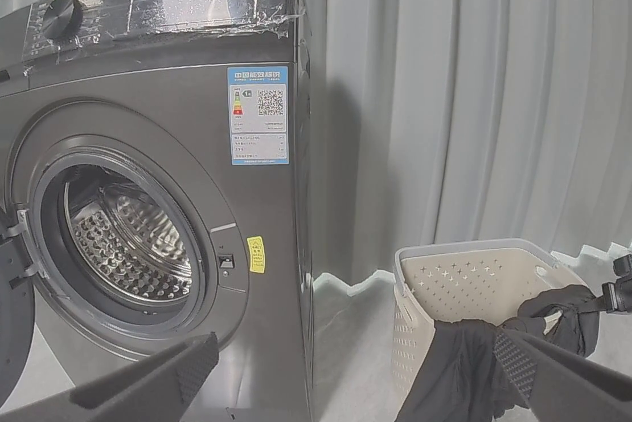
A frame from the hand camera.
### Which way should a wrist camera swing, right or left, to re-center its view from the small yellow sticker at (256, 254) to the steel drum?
Left

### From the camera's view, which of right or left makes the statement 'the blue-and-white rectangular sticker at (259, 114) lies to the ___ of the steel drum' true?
Right

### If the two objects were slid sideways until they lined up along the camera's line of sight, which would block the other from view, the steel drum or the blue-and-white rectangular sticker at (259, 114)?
The blue-and-white rectangular sticker

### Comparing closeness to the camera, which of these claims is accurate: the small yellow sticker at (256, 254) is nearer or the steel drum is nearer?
The small yellow sticker is nearer

